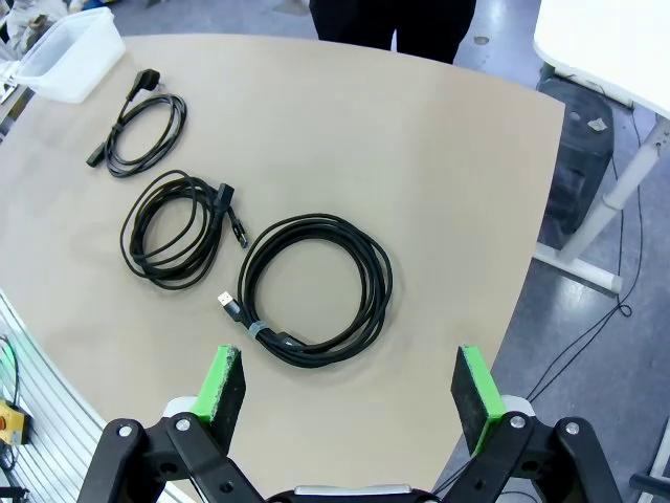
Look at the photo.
* **which farther the point at 442,438 vs the silver-tipped plug at 228,302:** The silver-tipped plug at 228,302.
* **direct distance the point at 240,237–the silver-tipped plug at 228,302:** 3.0 in.
* **spatial distance the point at 186,428 to the point at 442,438:** 10.8 in.
* **camera range to the point at 642,367:** 37.3 in.
* **the point at 240,237 distance to camera:** 16.0 in.
* **the point at 485,119 depth from viewpoint:** 15.8 in.
